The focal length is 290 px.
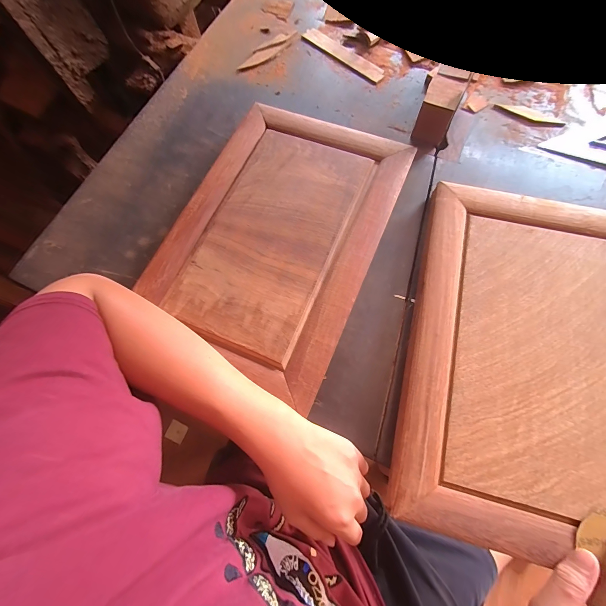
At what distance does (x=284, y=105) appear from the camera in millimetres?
470

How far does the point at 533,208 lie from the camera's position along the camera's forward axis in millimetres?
349

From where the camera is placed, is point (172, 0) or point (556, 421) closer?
point (556, 421)

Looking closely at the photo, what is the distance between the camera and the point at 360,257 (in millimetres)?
336

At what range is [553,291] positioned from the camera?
316 millimetres

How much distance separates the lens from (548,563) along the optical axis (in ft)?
0.789

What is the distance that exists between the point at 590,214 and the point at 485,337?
0.204m

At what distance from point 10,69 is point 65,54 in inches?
16.89

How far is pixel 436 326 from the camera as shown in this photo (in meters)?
0.308

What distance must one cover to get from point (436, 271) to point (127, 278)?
0.378 meters

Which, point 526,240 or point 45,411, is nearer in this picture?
point 45,411

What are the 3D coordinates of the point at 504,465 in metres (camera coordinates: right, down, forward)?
(0.185, 0.149, 0.266)

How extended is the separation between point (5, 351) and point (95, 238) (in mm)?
272

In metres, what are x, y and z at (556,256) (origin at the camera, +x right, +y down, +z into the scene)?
(0.286, -0.052, 0.329)

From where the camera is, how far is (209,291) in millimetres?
329

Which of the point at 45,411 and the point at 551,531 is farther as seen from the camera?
the point at 551,531

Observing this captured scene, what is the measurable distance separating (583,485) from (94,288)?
1.546 feet

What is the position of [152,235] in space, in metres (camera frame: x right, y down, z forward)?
(-0.203, -0.091, 0.394)

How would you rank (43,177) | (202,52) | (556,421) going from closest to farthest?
(556,421) < (202,52) < (43,177)

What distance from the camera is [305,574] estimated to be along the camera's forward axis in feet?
0.974

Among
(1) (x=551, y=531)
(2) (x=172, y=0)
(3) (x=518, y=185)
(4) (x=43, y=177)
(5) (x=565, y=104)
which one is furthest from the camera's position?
(4) (x=43, y=177)

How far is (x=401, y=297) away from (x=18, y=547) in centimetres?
34.3

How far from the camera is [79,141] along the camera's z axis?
41.36 inches
